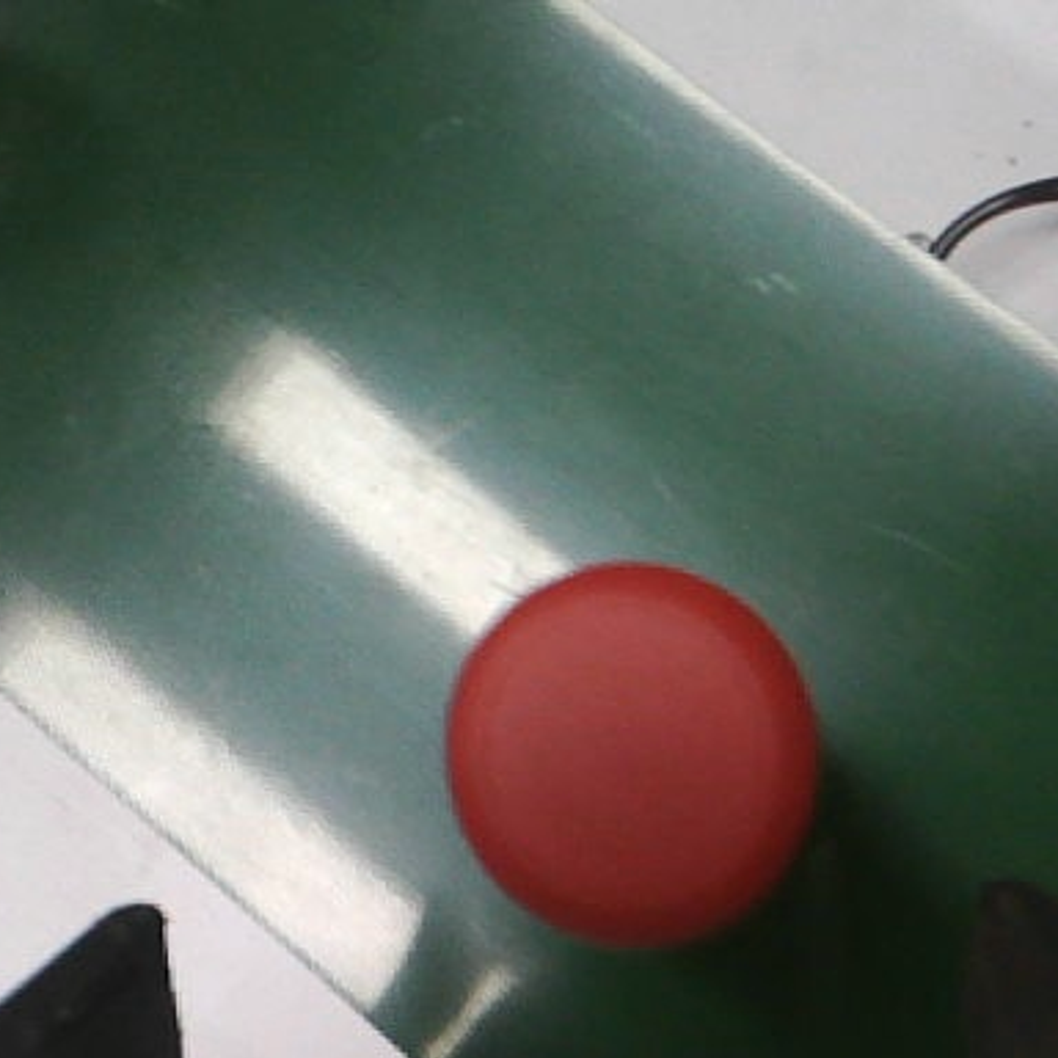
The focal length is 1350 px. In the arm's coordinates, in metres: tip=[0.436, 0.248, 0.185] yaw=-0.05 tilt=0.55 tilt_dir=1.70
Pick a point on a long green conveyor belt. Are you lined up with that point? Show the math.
Long green conveyor belt: pixel (208, 345)
Going straight down, the gripper lands at: (662, 950)
Gap right in the picture ≈ -0.072 m
Gap up in the picture ≈ 0.100 m
Picture right, in the arm's axes = (cos(yaw), sin(yaw)) = (cos(-0.05), sin(-0.05)) = (0.999, -0.050)
Picture up, in the arm's axes = (-sin(yaw), cos(yaw)) = (0.050, 0.999)
Move = gap right × picture right + gap up × picture up = -0.072 × (0.999, -0.050) + 0.100 × (0.050, 0.999) = (-0.067, 0.104) m
New position = tip + move = (0.436, 0.248) + (-0.067, 0.104) = (0.369, 0.352) m
Length of the move = √((-0.067)² + 0.104²) = 0.124 m
Lined up (within 0.02 m)? 0.124 ≥ 0.02, so no
